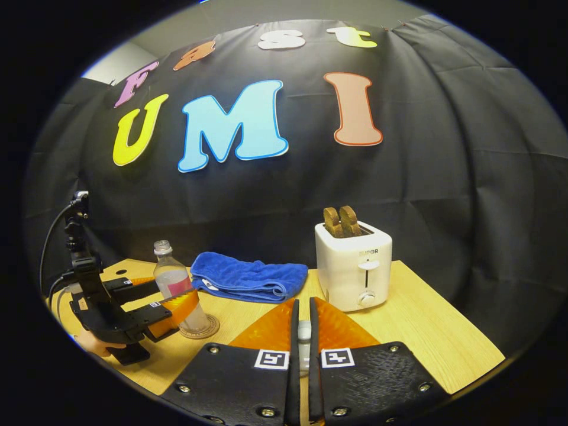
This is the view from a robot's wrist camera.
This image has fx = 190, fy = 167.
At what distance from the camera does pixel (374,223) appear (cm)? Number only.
51.1
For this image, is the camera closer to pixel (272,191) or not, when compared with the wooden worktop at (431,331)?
no
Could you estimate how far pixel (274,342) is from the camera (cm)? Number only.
7.5
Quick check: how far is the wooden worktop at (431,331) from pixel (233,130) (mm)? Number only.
703
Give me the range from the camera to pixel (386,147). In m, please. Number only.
0.476
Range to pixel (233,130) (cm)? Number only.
49.3
